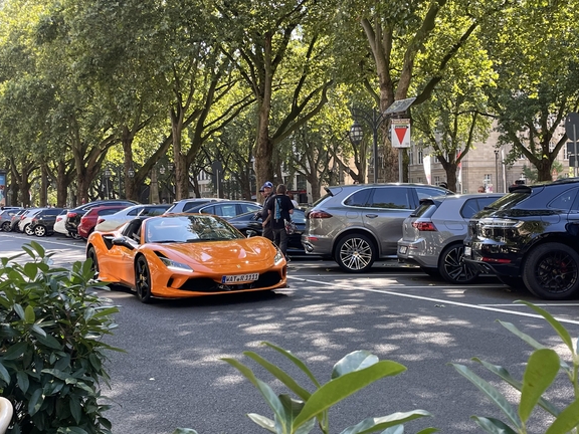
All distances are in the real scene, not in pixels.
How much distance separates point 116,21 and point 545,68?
51.8 ft

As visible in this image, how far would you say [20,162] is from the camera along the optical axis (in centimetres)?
5969

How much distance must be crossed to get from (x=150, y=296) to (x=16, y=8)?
43.1 metres

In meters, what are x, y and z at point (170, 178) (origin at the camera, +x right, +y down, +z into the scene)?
(-11.56, -3.76, 68.80)

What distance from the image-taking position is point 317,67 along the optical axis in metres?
29.8

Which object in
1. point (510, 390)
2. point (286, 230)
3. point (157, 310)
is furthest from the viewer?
point (286, 230)

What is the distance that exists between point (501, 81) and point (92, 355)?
2545cm

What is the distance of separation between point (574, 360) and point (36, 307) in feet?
8.61

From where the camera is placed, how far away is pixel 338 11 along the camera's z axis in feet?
65.2

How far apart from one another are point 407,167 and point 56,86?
25149 millimetres

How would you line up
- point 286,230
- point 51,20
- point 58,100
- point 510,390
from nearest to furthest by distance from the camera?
point 510,390 → point 286,230 → point 51,20 → point 58,100

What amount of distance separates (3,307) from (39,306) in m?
0.16

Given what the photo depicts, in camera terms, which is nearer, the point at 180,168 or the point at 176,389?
the point at 176,389

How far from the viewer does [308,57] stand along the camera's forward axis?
29.5 metres

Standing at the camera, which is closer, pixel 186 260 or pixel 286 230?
pixel 186 260

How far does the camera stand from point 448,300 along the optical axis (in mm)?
10053

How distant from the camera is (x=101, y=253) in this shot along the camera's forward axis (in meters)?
12.6

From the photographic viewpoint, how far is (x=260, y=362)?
105cm

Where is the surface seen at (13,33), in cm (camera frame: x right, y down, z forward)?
(-1726, -1148, 4439)

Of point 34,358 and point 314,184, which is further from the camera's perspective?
point 314,184

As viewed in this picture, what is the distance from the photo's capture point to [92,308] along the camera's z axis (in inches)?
131

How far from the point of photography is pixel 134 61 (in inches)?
1119

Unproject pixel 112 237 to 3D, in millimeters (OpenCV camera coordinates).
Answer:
(-3166, 368, 12654)
